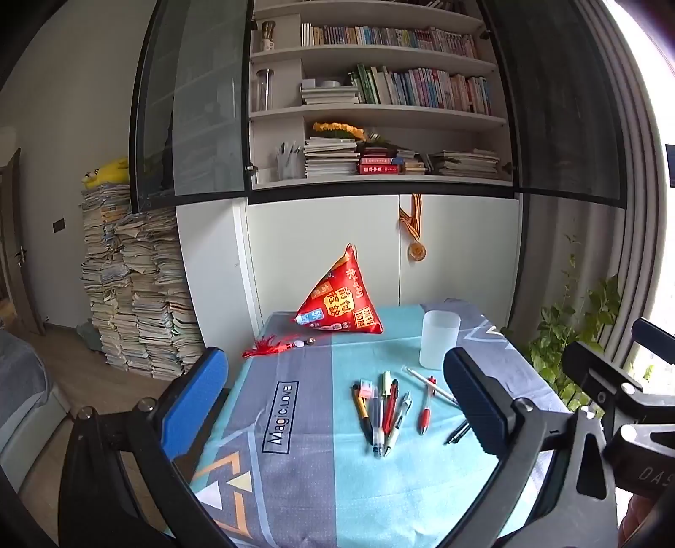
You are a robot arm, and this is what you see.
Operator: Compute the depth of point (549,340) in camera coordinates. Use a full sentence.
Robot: Point (549,340) has a depth from the camera of 21.2 inches.
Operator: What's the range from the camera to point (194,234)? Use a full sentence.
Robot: Point (194,234) lies at roughly 30.9 inches from the camera.
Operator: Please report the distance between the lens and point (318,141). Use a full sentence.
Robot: Along the camera's viewing axis, point (318,141) is 33.4 inches out.
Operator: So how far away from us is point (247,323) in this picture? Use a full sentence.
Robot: In this image, the depth of point (247,323) is roughly 35.0 inches.
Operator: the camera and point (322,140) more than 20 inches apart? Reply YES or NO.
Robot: YES
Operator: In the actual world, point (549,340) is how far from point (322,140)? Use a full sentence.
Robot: The segment joining point (549,340) and point (322,140) has a length of 39.1 inches.
